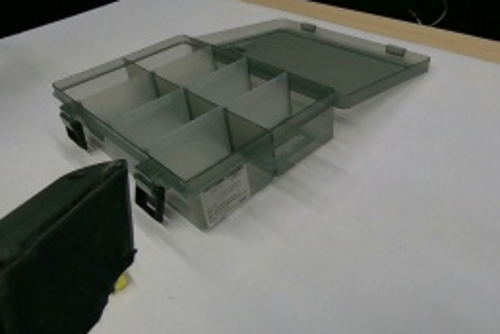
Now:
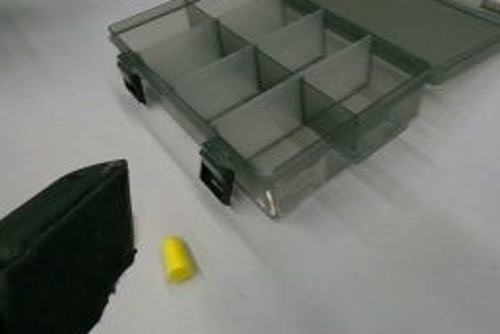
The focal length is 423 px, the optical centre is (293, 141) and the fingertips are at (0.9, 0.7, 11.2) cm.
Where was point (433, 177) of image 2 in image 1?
[347, 184]
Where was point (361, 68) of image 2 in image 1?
[282, 103]
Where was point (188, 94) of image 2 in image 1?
[124, 129]
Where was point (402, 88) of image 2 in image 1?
[310, 109]
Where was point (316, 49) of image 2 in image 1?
[244, 92]
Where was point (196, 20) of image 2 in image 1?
[134, 73]
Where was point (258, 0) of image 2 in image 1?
[191, 56]
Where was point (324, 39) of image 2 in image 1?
[250, 84]
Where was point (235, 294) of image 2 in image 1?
[166, 296]
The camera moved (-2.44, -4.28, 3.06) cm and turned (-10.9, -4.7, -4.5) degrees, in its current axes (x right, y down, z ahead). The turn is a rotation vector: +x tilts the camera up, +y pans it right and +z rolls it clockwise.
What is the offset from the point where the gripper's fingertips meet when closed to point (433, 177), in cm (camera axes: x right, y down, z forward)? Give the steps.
Same point in image 1: (347, 184)
Lens distortion: small
Corrected for the turn = (347, 184) rotated by (10.9, 4.7, 4.5) degrees = (382, 109)
Parallax in y = 109 - 177 = -68 px
Pixels from centre = 109 - 141 = -32 px
Depth = (focal length × move down - pixels from centre × move ahead) / parallax = (423 × (-4.28) - (-32) × 3.06) / (-68) = (-1810.44 - (-97.92)) / (-68) = -1712.52 / (-68) = 25.2 cm
Right of the camera = (x - centre x) × depth / focal length = (433 - 293) × 25.2 / 423 = 8.3 cm
Down from the camera = (y - centre y) × depth / focal length = (177 - 141) × 25.2 / 423 = 2.1 cm
Offset = (right, down, depth) - fingertips = (8.3, 2.1, 25.2) - (0.9, 0.7, 11.2) = (7.4, 1.4, 14.0) cm
Would closing now pinch that exact spot? no
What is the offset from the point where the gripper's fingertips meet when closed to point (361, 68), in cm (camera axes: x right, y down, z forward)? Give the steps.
Same point in image 1: (282, 103)
Lens distortion: small
Corrected for the turn = (282, 103) rotated by (10.9, 4.7, 4.5) degrees = (323, 20)
Parallax in y = 20 - 68 = -48 px
Pixels from centre = 20 - 141 = -121 px
Depth = (focal length × move down - pixels from centre × move ahead) / parallax = (423 × (-4.28) - (-121) × 3.06) / (-48) = (-1810.44 - (-370.26)) / (-48) = -1440.18 / (-48) = 30.0 cm
Right of the camera = (x - centre x) × depth / focal length = (361 - 293) × 30.0 / 423 = 4.8 cm
Down from the camera = (y - centre y) × depth / focal length = (68 - 141) × 30.0 / 423 = -5.2 cm
Offset = (right, down, depth) - fingertips = (4.8, -5.2, 30.0) - (0.9, 0.7, 11.2) = (3.9, -5.9, 18.8) cm
Would closing now pinch that exact spot? no
